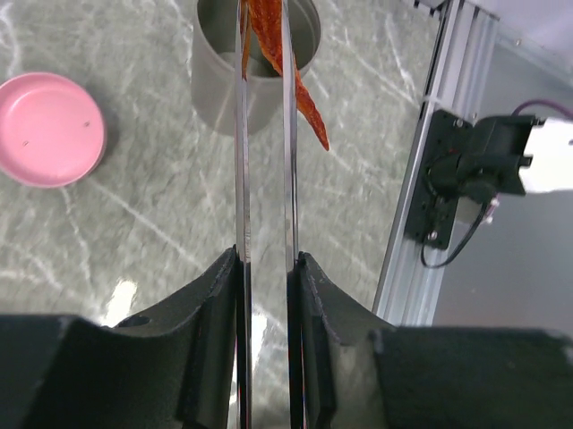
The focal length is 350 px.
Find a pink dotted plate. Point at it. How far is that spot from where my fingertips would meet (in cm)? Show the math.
Where the fingertips would meet: pixel (271, 258), depth ≈ 14.9 cm
Pink dotted plate: pixel (52, 129), depth ≈ 36.4 cm
Ahead = object depth - fingertip depth = 36.4 - 14.9 = 21.5 cm
Right of the fingertips ≈ -23.9 cm
Down from the fingertips ≈ -11.0 cm
Straight-line distance = sqrt(ahead^2 + right^2 + down^2) = sqrt(21.5^2 + (-23.9)^2 + (-11.0)^2) = 34.0 cm
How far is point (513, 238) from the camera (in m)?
0.543
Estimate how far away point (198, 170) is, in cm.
41.3
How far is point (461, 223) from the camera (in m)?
0.516
